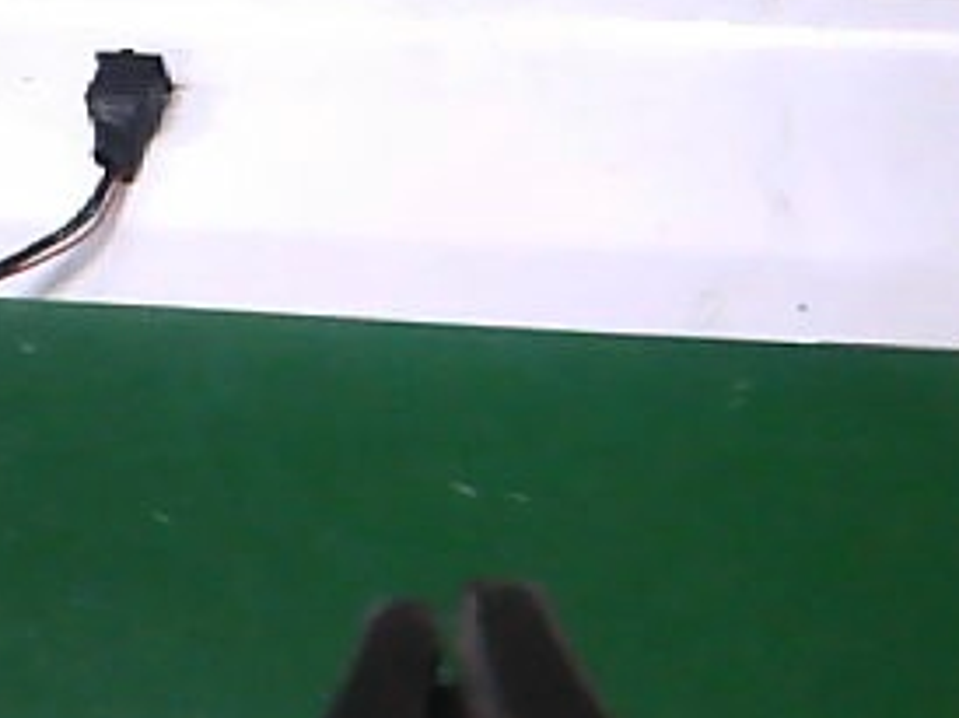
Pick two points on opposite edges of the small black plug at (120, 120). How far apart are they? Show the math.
Physical span ≈ 3.7 cm
Edge pixels: (104, 168), (142, 55)
Apparent span = √((142 - 104)² + (168 - 55)²) = 119 px
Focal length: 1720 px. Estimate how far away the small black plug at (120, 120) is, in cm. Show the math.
Distance from the camera = focal length · physical span / apparent span = 1720 · 3.7 / 119 = 53.5 cm
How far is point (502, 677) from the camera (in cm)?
9.8
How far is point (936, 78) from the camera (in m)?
0.491
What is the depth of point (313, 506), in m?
0.351
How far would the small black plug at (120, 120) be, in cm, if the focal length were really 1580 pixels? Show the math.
Distance from the camera = focal length · physical span / apparent span = 1580 · 3.7 / 119 = 49.1 cm
